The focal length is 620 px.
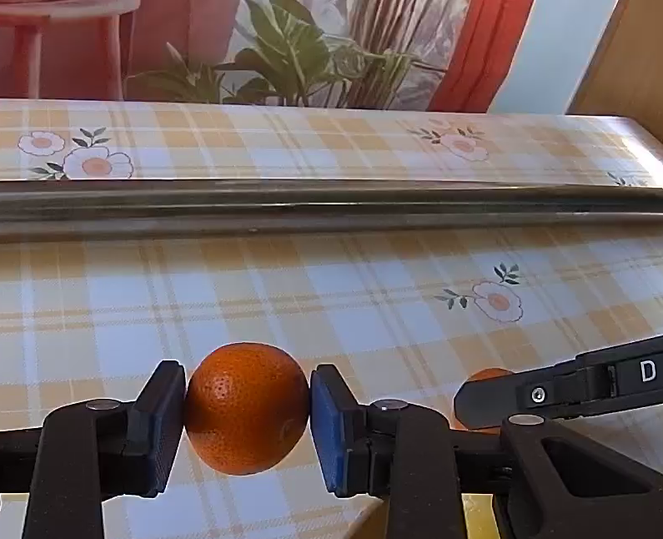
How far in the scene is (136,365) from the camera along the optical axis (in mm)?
235

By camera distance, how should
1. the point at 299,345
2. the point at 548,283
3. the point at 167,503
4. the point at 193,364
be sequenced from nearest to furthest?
the point at 167,503 → the point at 193,364 → the point at 299,345 → the point at 548,283

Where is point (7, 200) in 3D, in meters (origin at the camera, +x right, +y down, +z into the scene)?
(-0.140, -0.029, 0.244)

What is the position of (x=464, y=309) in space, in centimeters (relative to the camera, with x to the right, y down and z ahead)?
(6.9, 2.1, 31.8)

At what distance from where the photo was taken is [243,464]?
0.465ft

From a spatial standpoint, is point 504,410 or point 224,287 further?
point 224,287

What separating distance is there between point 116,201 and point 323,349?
0.371 ft

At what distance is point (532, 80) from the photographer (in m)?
0.859

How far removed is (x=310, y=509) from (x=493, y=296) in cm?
16.7

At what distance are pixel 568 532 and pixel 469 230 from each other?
314mm

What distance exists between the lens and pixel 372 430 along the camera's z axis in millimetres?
111

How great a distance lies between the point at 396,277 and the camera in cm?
32.2

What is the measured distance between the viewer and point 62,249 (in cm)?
26.5

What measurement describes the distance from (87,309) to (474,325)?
18.6 cm

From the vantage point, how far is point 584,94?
69.7cm

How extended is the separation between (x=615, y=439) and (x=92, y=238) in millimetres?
270

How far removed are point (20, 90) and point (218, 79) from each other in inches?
9.22

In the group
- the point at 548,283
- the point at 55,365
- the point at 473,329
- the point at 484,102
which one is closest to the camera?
the point at 55,365

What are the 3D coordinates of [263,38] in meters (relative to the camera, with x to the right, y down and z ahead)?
(-0.075, -0.267, 0.688)

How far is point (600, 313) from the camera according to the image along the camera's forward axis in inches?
13.78

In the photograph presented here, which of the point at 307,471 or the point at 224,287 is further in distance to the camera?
the point at 224,287

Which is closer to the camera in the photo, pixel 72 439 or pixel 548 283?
pixel 72 439

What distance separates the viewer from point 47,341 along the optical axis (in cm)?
22.9
